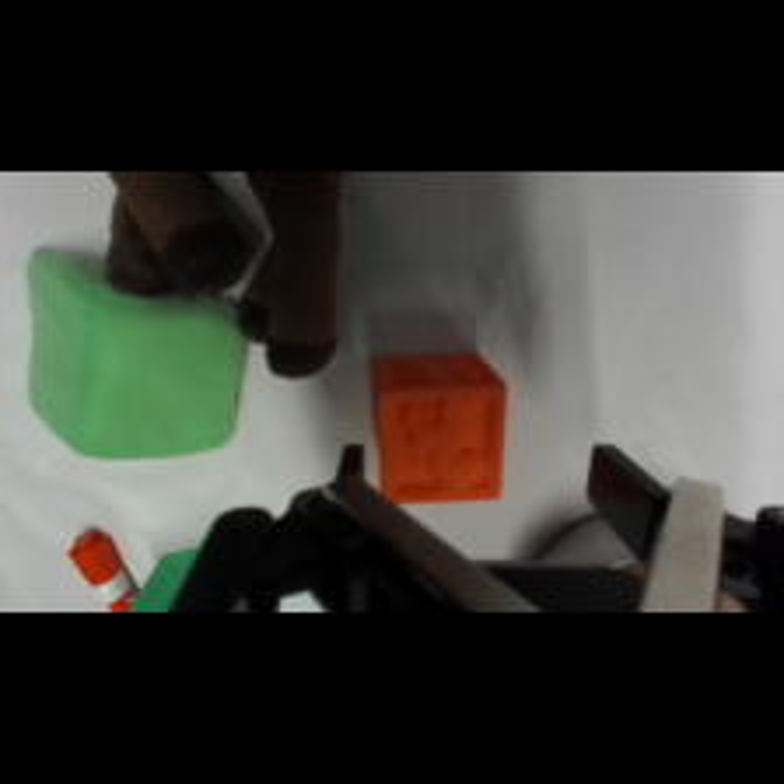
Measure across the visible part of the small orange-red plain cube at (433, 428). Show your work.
Actual span ≈ 5.2 cm
Edges: (379, 428), (502, 428)
Apparent span = 502 - 379 = 123 px
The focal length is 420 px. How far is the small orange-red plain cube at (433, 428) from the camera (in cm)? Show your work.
Distance from the camera = focal length * actual span / apparent span = 420 * 5.2 / 123 = 17.8 cm
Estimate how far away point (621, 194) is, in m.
0.20
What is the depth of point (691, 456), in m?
0.24
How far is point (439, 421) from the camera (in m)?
0.18
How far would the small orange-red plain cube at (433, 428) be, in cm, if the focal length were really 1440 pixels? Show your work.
Distance from the camera = focal length * actual span / apparent span = 1440 * 5.2 / 123 = 60.9 cm
